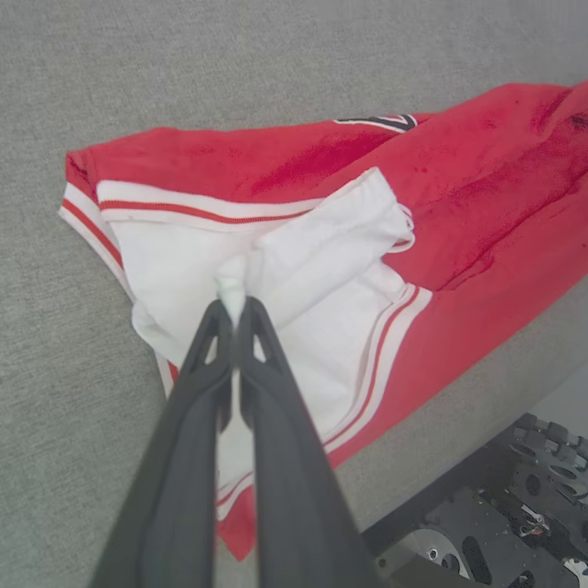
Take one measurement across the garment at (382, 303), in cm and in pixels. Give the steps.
Actual span ≈ 17.6 cm
Edge pixels: (360, 119), (397, 420)
Span in the image = √((397 - 360)² + (420 - 119)²) = 303 px
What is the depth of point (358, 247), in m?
0.182
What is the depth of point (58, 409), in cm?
17.1
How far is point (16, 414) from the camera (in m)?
0.166
